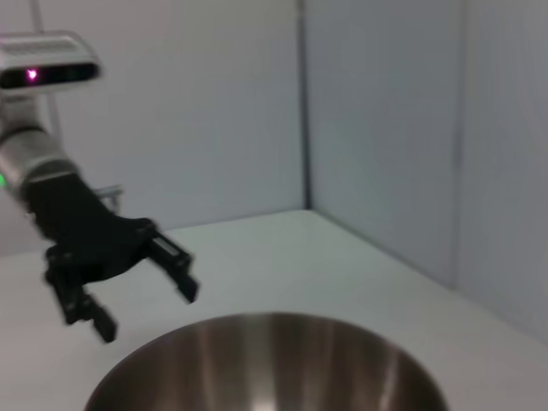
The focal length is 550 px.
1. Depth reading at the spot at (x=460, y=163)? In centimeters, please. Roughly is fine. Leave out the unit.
61
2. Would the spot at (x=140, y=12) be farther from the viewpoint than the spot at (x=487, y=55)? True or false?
true
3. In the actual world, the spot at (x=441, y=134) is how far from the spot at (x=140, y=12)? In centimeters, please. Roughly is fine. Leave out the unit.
48
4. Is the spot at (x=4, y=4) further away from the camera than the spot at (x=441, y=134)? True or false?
true
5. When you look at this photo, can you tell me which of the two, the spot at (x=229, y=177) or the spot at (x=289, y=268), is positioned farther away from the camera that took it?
spot at (x=229, y=177)
